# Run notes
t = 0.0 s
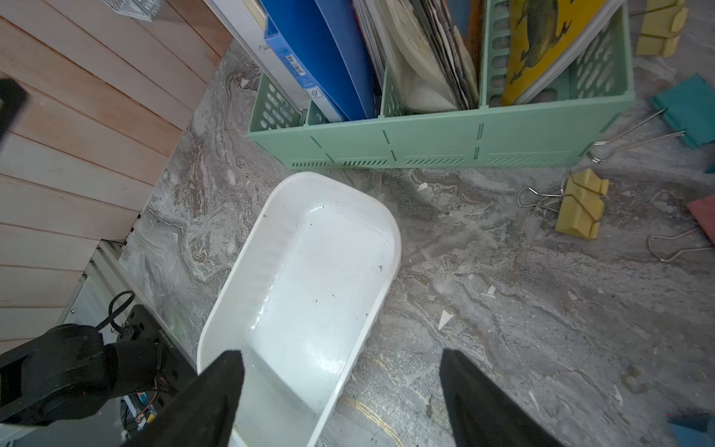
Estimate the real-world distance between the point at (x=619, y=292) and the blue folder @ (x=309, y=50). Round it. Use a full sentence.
In the real scene, the point at (x=619, y=292) and the blue folder @ (x=309, y=50) are separated by 0.30 m, point to point.
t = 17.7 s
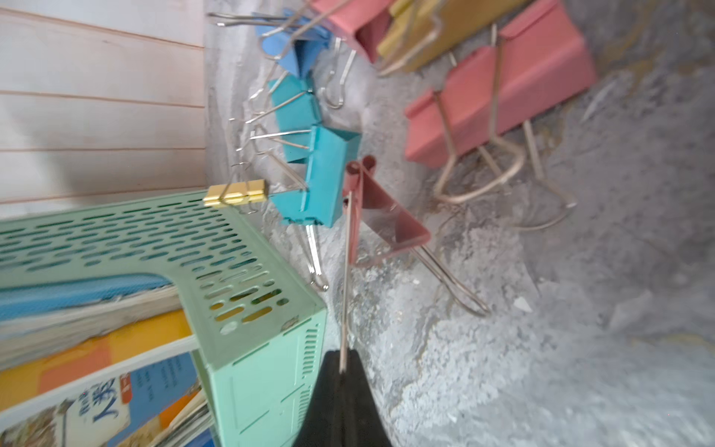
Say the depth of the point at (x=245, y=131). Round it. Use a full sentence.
The distance from the camera to the point at (x=245, y=131) is 0.25 m.
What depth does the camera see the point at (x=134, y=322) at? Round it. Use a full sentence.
The distance between the lens and the point at (x=134, y=322) is 0.19 m.
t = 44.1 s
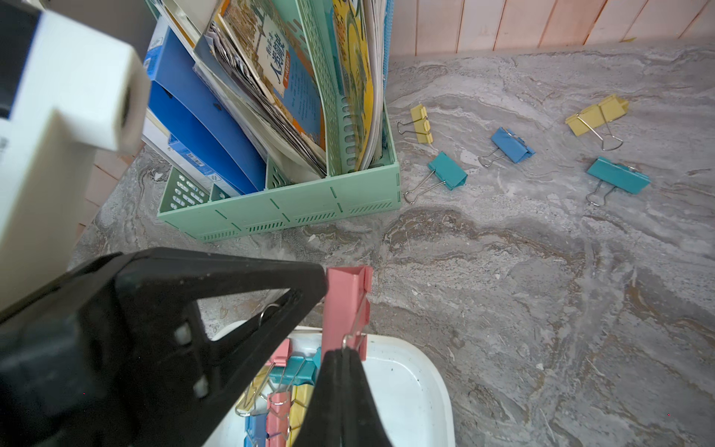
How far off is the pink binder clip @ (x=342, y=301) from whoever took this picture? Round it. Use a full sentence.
The pink binder clip @ (x=342, y=301) appears at a camera distance of 0.13 m.
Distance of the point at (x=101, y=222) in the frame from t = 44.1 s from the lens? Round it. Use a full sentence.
The image puts the point at (x=101, y=222) in the frame from t = 44.1 s at a depth of 0.49 m.
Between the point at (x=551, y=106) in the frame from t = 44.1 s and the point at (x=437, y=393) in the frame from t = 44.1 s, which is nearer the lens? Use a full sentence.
Of the two, the point at (x=437, y=393) in the frame from t = 44.1 s and the point at (x=551, y=106) in the frame from t = 44.1 s, the one nearest the camera is the point at (x=437, y=393) in the frame from t = 44.1 s.
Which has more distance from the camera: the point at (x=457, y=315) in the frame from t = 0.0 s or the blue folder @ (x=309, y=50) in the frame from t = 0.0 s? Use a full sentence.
Of the blue folder @ (x=309, y=50) in the frame from t = 0.0 s and the point at (x=457, y=315) in the frame from t = 0.0 s, the more distant from the viewpoint is the point at (x=457, y=315) in the frame from t = 0.0 s.
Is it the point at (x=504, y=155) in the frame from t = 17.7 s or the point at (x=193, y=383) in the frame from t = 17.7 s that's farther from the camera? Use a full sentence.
Comparing the point at (x=504, y=155) in the frame from t = 17.7 s with the point at (x=193, y=383) in the frame from t = 17.7 s, the object at greater depth is the point at (x=193, y=383) in the frame from t = 17.7 s.
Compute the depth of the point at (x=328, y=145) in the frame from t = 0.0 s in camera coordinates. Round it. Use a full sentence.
Measured from the camera, the point at (x=328, y=145) in the frame from t = 0.0 s is 0.28 m away.
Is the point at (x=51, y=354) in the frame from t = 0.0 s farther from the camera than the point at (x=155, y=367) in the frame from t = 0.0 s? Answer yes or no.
No.
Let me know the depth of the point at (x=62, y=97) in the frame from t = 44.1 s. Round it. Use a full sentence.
The point at (x=62, y=97) in the frame from t = 44.1 s is at a depth of 0.07 m.
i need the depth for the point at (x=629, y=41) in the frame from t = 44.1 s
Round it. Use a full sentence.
The image puts the point at (x=629, y=41) in the frame from t = 44.1 s at a depth of 0.40 m.
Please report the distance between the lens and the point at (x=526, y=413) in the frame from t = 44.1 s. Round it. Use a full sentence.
Relative to the camera, the point at (x=526, y=413) in the frame from t = 44.1 s sits at a depth of 0.23 m.
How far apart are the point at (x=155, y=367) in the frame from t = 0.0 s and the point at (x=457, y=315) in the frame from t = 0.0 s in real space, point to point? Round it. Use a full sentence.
distance from the point at (x=155, y=367) in the frame from t = 0.0 s to the point at (x=457, y=315) in the frame from t = 0.0 s is roughly 0.40 m
